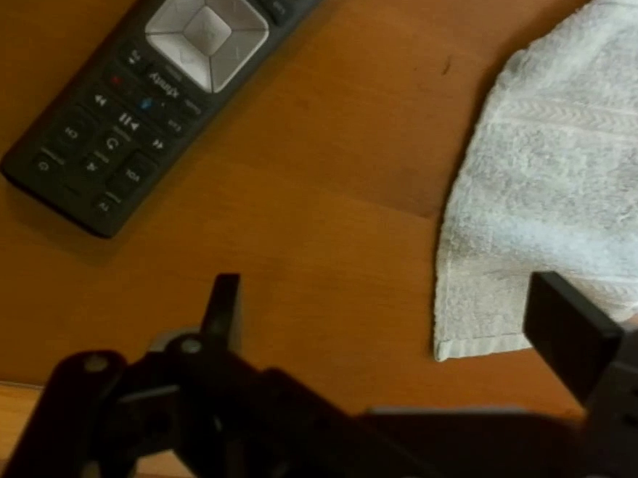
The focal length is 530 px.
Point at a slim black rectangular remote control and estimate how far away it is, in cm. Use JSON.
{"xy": [221, 7], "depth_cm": 18.6}
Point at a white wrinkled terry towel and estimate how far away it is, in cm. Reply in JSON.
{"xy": [599, 197], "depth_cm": 27.9}
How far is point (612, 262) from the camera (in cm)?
28.8
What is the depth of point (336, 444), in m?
0.078
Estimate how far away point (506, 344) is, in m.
0.324
